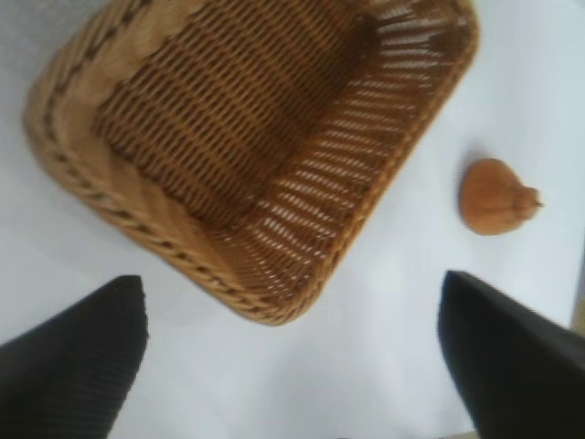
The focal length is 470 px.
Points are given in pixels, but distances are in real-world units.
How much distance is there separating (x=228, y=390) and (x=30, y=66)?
27.2cm

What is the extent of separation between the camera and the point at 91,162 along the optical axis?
8.80 inches

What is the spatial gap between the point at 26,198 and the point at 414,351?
0.397m

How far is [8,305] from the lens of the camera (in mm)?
283

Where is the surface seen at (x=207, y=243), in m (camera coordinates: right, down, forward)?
(-0.060, 0.023, 0.302)

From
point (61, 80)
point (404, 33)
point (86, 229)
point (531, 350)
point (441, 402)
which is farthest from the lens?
point (441, 402)

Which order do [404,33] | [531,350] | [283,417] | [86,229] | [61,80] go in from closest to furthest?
[531,350], [61,80], [86,229], [404,33], [283,417]

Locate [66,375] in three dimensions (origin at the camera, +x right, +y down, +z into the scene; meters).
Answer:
(-0.041, 0.030, 0.084)

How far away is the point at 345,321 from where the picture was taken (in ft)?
1.429

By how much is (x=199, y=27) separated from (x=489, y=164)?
334mm

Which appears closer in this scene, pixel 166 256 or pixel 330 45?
pixel 166 256

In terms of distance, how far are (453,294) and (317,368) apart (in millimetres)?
340

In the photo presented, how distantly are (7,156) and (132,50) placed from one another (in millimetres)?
97

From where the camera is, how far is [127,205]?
0.709 ft

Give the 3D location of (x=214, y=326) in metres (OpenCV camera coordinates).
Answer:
(-0.065, 0.091, 0.360)

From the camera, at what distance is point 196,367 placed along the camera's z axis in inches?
14.15

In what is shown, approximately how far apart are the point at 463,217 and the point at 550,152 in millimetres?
178

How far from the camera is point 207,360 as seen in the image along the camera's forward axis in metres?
0.363

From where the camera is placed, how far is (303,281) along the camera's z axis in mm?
286

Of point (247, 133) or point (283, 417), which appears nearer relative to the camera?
point (247, 133)

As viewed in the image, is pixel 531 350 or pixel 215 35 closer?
pixel 531 350

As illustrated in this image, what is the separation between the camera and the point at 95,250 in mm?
306

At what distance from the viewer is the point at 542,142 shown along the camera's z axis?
57.1 cm
